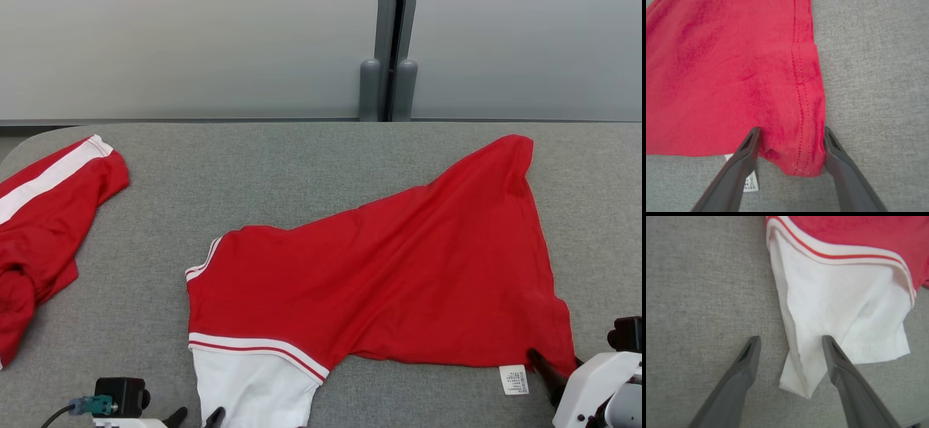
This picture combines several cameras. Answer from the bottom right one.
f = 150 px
The shirt at (x=877, y=233) appears at a camera distance of 0.135m.
Of the point at (x=824, y=287) and the point at (x=867, y=419), the lower depth value goes to the point at (x=867, y=419).
The z-distance from the camera to the point at (x=675, y=336) is 0.096m.
A string stretched from the point at (x=675, y=336) to the shirt at (x=877, y=233) would measure 0.177m.
Measured point to point, the point at (x=679, y=413) and the point at (x=835, y=335) are 0.113m apart.
